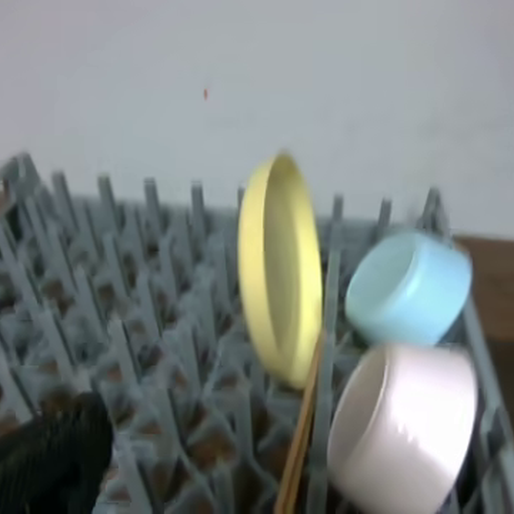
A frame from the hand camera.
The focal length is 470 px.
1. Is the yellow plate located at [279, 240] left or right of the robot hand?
left
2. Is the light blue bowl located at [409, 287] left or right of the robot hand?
right
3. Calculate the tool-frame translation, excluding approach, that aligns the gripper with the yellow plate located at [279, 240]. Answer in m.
0.033 m left, 0.098 m down
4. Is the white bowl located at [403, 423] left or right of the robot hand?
right
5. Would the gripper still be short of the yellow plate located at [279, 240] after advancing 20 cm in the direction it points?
yes
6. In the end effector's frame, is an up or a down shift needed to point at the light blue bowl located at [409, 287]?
down
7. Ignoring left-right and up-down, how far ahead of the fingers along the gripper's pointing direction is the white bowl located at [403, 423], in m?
about 0.115 m
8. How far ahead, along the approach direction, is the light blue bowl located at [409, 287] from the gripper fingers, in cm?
about 24.2 cm
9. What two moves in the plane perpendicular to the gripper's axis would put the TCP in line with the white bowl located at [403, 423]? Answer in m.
0.048 m right, 0.118 m down
